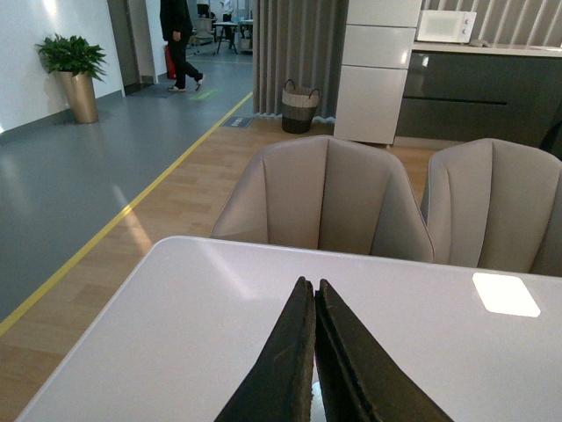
Point (411, 397) is at a depth of 6.0 cm.
From point (357, 197) to point (346, 236) it is 9.8 cm.
Given point (357, 197) and point (71, 377), the farther one from the lens is point (357, 197).
